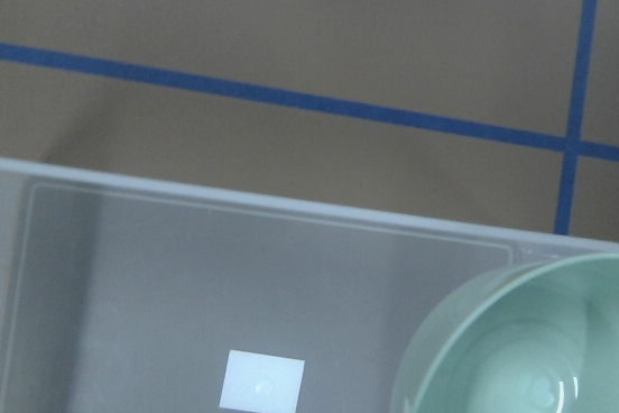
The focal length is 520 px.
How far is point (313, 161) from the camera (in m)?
0.320
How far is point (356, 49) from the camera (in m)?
0.323
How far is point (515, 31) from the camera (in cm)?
33.8
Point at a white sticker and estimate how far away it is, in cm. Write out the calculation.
Location: (260, 385)
Opposite edges: (223, 378), (299, 390)
Size in the image = sqrt((299 - 223)**2 + (390 - 378)**2) = 77 px
True size ~ 4.6 cm
Depth = focal length * true size / size in the image = 520 * 4.6 / 77 = 31.1 cm
